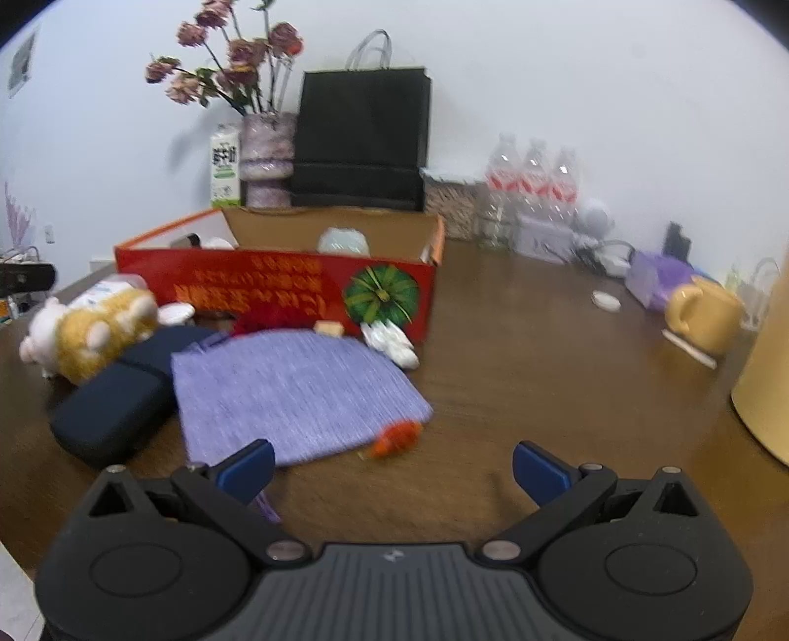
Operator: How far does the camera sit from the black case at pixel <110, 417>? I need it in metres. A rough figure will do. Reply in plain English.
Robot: From where the picture was taken, the black case at pixel <110, 417> is about 0.16 metres away.
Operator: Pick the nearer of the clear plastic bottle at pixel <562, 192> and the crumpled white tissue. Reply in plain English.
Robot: Of the clear plastic bottle at pixel <562, 192> and the crumpled white tissue, the camera is closer to the crumpled white tissue.
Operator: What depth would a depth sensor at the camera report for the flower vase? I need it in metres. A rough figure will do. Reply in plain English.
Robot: The camera sees the flower vase at a depth of 0.66 metres.
